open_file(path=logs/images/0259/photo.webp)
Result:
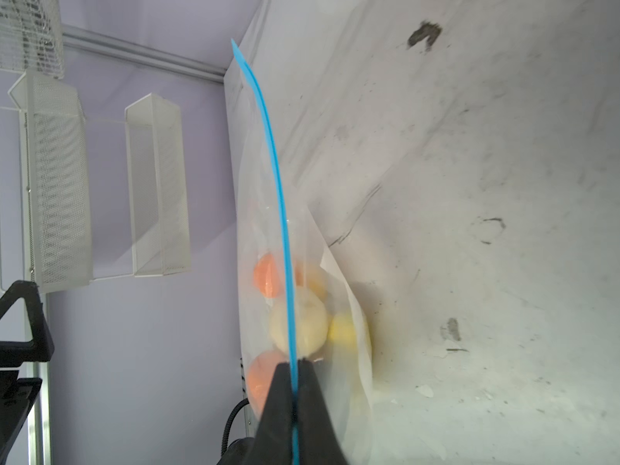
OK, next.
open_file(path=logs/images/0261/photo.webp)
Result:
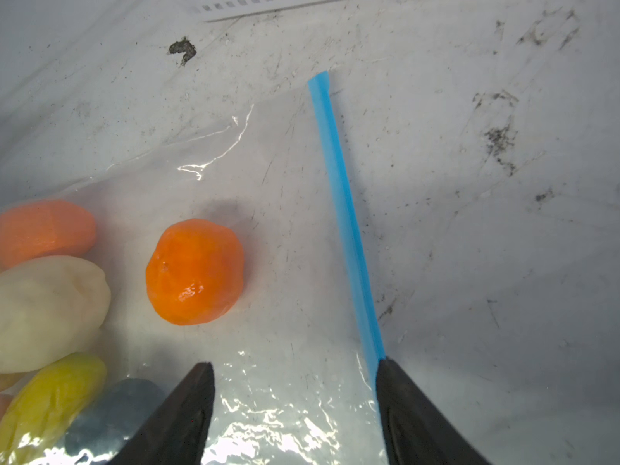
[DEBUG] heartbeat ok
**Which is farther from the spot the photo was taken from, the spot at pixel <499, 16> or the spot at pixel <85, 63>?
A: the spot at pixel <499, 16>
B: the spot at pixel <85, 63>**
B

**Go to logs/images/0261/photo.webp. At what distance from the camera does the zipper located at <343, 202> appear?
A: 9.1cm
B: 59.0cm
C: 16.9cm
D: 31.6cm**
C

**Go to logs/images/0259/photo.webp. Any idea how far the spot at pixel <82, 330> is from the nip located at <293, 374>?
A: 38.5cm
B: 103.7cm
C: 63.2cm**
C

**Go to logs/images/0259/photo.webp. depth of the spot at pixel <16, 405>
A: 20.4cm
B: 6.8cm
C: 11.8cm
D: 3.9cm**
A

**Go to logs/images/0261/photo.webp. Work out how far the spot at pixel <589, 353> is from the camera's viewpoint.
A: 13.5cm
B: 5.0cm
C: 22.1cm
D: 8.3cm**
A

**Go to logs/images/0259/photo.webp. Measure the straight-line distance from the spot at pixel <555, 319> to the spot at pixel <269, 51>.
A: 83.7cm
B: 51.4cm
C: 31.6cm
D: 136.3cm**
B

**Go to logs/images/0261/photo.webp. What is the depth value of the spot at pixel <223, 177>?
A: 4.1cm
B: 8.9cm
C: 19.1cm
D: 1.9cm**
C

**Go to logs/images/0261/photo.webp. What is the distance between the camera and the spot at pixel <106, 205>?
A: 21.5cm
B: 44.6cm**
A

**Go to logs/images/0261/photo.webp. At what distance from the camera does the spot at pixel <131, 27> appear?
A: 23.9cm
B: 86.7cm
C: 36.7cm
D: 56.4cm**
A

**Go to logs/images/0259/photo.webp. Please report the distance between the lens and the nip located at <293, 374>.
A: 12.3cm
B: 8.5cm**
B

